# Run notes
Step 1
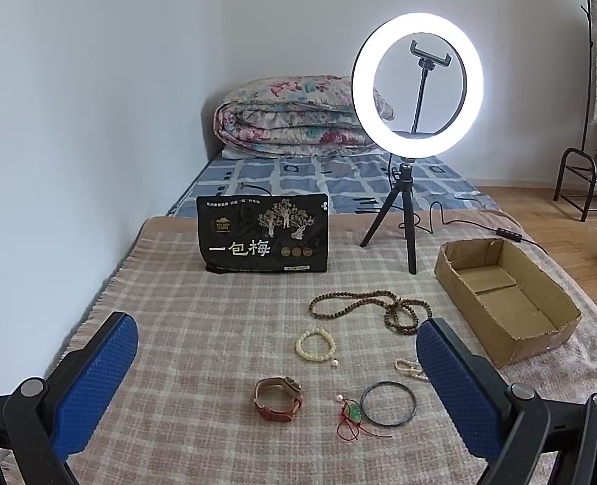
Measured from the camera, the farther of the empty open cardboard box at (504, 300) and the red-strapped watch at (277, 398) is the empty open cardboard box.
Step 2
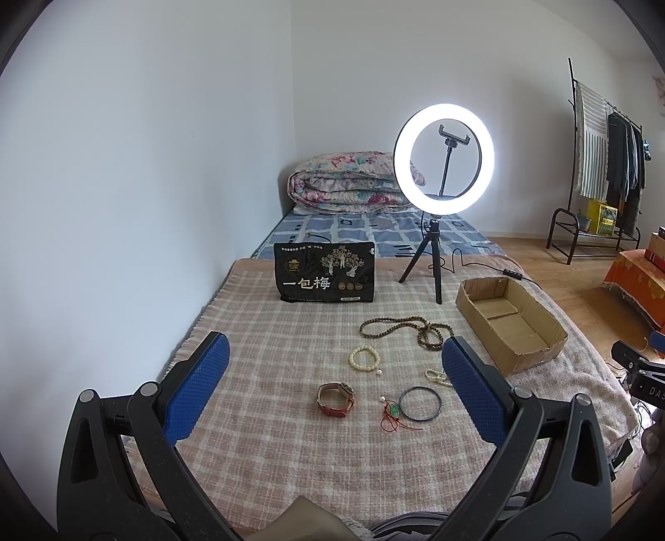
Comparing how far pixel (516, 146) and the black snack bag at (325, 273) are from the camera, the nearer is the black snack bag at (325, 273).
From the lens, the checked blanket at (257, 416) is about 339 millimeters away.
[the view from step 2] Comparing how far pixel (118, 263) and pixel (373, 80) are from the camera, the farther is pixel (373, 80).
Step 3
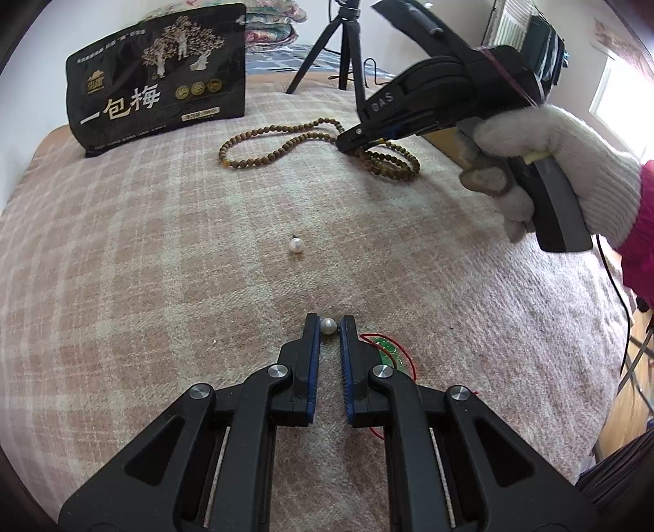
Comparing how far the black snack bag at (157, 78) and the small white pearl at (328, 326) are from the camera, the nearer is the small white pearl.
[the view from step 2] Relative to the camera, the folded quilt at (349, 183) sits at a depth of 1338 millimeters.
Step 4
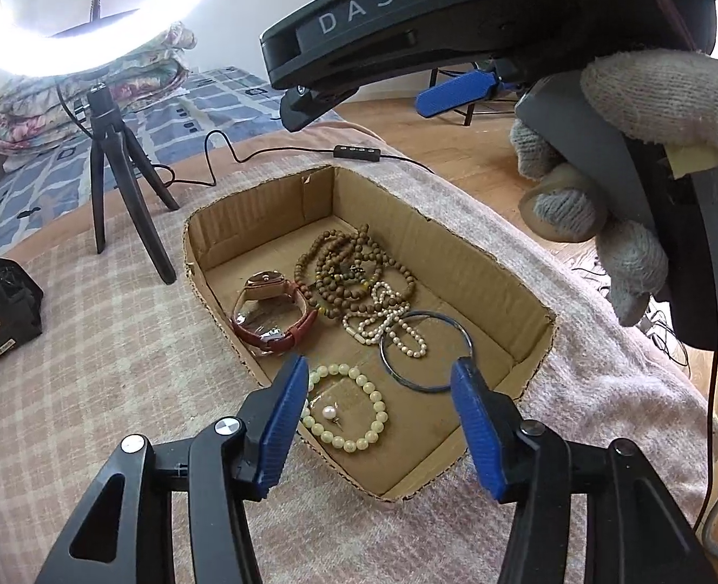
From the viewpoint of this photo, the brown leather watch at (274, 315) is 259 millimeters away.
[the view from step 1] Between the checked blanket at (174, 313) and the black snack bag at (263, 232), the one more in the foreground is the checked blanket.
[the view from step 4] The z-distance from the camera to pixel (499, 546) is 151 millimeters.
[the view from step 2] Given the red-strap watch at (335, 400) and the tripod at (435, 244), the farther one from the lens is the tripod.
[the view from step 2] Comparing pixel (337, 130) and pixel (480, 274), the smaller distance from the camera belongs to pixel (480, 274).
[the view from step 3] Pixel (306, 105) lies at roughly 306 millimeters from the camera.
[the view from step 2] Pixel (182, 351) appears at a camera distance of 448 millimeters.
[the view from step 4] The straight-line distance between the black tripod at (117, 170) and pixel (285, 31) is 265 millimeters.
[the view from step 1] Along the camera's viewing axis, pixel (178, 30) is 885 millimeters out.
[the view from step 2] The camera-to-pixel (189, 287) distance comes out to 544 millimeters.
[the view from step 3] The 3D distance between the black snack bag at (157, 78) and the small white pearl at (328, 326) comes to 314 millimeters.
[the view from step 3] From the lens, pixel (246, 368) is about 105 millimeters away.
